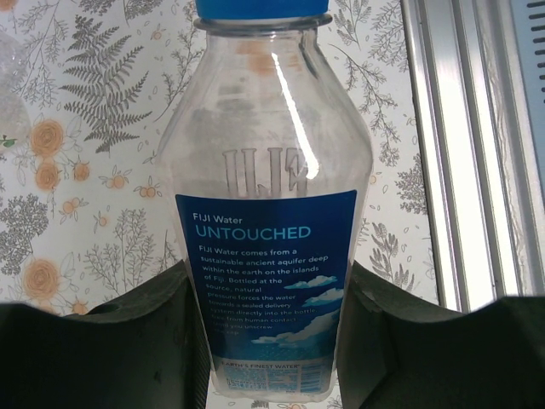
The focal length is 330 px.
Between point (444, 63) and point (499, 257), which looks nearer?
point (499, 257)

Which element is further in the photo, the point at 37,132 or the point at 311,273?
the point at 37,132

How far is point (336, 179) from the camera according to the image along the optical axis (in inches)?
2.89

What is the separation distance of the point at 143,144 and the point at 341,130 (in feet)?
0.975

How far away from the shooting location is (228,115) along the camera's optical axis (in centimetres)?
7.3

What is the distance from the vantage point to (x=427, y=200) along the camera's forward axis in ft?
0.955

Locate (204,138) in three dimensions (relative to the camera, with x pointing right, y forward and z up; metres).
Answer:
(-0.014, 0.074, 0.015)

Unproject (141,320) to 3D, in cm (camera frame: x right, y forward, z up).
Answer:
(-2.5, 6.4, -2.2)

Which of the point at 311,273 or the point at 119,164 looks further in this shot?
the point at 119,164

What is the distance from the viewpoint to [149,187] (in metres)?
0.329

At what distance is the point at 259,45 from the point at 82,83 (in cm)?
35.5

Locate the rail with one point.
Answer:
(477,153)

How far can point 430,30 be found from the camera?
30.5 centimetres

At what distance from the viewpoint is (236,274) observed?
0.083 metres

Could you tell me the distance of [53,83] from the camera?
14.00 inches

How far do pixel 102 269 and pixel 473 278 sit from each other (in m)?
0.342

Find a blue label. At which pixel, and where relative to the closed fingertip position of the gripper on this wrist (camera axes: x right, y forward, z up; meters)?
(266, 256), offset (-0.002, -0.070, 0.007)

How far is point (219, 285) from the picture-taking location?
0.087 meters
